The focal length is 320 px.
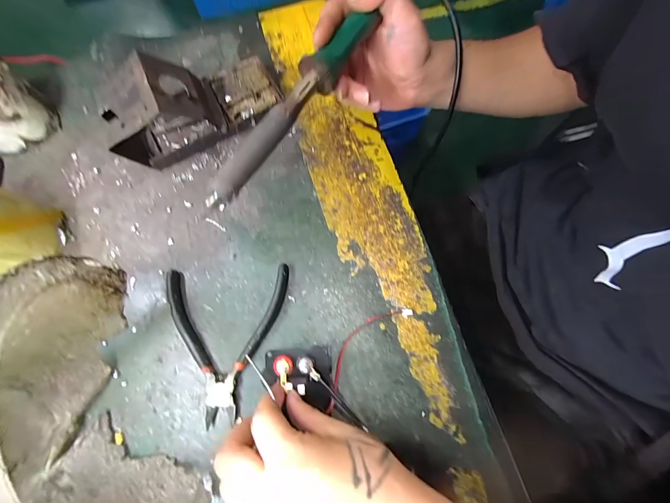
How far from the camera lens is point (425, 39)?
0.263m

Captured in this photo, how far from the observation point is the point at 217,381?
0.913 ft

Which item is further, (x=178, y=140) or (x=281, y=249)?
(x=178, y=140)

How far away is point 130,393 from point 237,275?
14.0 cm

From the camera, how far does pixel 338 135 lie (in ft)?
1.173

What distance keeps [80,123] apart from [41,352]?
0.265 m

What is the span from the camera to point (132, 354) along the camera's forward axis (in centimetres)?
29.4

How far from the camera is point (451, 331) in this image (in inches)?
11.64

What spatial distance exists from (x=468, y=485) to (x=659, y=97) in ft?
1.073

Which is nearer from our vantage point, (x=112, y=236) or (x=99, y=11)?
(x=112, y=236)

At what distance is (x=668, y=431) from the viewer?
0.957 feet

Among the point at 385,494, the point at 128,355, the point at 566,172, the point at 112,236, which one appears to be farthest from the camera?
the point at 566,172

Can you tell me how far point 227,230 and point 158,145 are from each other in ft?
0.430

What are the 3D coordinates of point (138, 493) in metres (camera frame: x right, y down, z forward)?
(-0.150, 0.185, 0.243)

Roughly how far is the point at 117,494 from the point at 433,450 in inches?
9.88

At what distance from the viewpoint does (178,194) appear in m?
0.340

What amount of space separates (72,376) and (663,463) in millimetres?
543

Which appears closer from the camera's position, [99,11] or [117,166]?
[117,166]

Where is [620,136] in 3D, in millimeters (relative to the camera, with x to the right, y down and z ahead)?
(238, -96, 265)

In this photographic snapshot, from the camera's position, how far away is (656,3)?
203 mm

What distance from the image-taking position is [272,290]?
311 millimetres

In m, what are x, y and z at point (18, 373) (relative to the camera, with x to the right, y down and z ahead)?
(-0.244, 0.094, 0.245)

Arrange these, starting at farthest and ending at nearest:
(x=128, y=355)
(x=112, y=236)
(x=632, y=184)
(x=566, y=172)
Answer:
(x=566, y=172) → (x=112, y=236) → (x=128, y=355) → (x=632, y=184)
